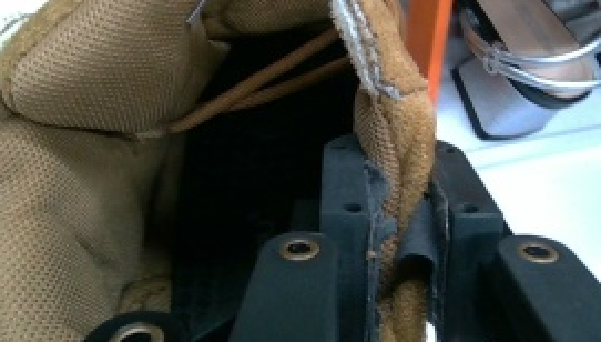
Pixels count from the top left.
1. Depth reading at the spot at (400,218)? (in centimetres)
Depth: 8.9 cm.
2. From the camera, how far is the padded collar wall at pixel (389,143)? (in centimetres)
About 9.1 cm.
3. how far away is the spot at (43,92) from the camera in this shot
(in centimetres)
The depth is 9.4 cm.
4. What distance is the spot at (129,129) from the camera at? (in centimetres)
11.3 cm, roughly.
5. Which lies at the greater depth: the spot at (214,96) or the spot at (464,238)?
The spot at (214,96).
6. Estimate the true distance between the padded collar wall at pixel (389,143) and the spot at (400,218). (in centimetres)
About 1.4 cm, straight-line.
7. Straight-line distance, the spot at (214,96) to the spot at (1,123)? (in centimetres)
5.2 cm or so.
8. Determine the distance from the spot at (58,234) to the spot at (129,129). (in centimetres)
Around 2.8 cm, point to point.
